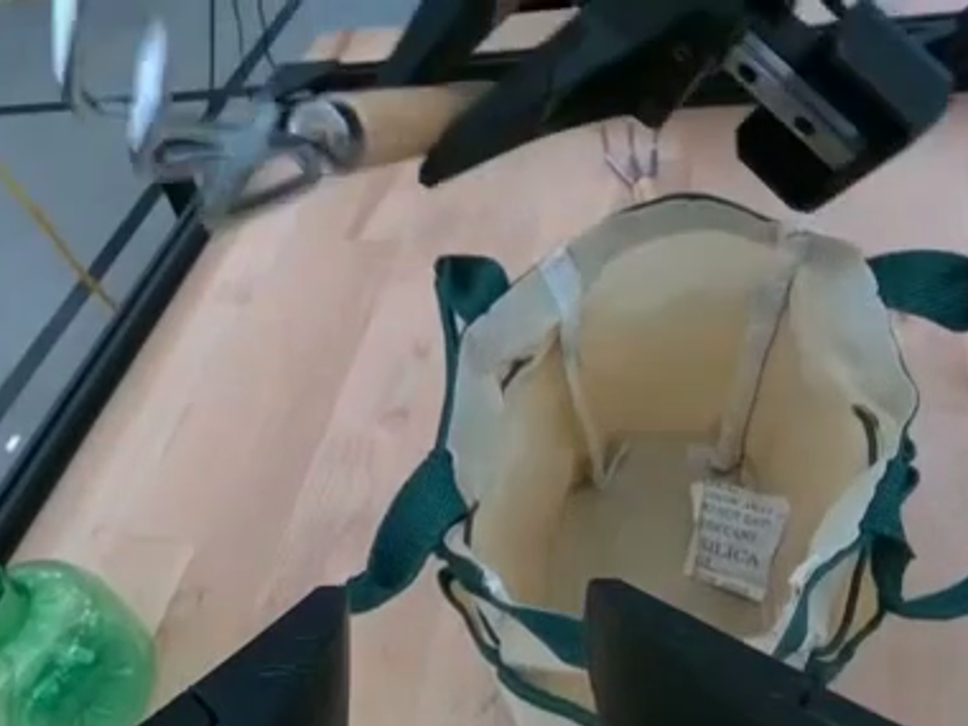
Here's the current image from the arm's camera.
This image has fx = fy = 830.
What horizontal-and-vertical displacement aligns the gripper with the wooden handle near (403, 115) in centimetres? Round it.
left 1 centimeter, up 7 centimeters

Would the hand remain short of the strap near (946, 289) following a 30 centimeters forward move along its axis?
no

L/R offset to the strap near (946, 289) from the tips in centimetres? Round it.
right 17 centimeters

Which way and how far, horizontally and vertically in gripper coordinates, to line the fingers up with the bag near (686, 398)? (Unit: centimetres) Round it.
right 13 centimeters, down 5 centimeters

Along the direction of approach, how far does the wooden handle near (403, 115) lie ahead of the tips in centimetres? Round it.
around 11 centimeters

